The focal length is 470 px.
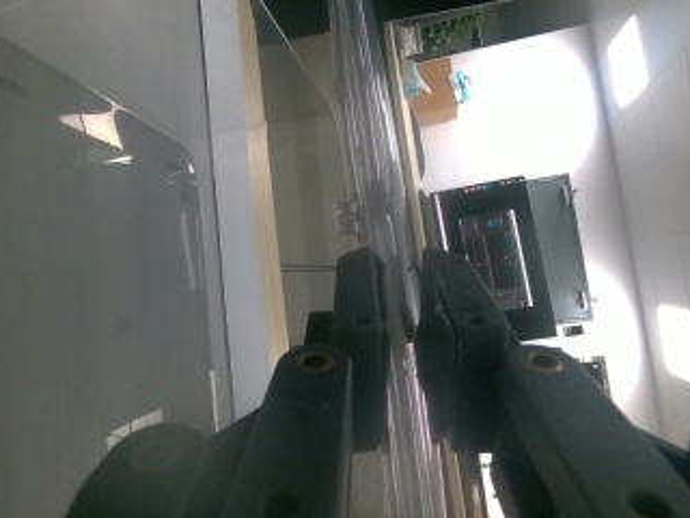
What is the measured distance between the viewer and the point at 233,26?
1.341ft

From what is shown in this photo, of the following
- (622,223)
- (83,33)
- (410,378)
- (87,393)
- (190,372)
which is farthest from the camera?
(622,223)

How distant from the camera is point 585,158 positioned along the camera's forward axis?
12.124 ft

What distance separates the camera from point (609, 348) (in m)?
3.716

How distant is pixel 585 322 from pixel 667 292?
622 millimetres

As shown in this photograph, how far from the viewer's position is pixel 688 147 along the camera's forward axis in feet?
9.297

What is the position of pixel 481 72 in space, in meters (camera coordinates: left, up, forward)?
(-1.119, 1.523, 3.782)

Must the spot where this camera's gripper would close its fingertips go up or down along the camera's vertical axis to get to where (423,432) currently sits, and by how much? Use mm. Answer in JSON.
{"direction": "down", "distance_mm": 25}

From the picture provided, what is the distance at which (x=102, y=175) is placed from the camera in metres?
0.224

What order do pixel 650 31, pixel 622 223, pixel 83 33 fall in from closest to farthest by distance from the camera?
pixel 83 33, pixel 650 31, pixel 622 223

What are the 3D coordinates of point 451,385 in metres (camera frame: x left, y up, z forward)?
(-0.018, -0.021, 0.076)

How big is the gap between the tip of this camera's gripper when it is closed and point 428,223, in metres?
1.714

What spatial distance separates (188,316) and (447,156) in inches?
149.00

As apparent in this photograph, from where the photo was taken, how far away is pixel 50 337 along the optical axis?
0.182m

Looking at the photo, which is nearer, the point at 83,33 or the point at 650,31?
the point at 83,33

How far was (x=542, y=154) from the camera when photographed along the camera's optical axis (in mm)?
3734

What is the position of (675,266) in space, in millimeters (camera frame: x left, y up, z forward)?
(-2309, -53, 3187)

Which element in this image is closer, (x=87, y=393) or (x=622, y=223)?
(x=87, y=393)

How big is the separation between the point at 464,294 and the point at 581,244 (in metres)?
4.079

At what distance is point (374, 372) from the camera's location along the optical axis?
0.077m

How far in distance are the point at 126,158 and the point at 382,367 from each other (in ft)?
0.698

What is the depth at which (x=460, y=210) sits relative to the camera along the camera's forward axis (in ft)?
5.774

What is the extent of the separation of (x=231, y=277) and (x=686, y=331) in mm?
3807

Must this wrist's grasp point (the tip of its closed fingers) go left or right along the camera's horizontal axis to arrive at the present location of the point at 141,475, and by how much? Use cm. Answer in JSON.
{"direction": "left", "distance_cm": 3.4}

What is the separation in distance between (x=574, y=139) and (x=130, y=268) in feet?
13.442

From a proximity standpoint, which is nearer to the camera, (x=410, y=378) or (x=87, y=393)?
(x=410, y=378)

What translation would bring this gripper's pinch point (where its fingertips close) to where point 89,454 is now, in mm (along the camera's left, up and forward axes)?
(114, -72, 78)
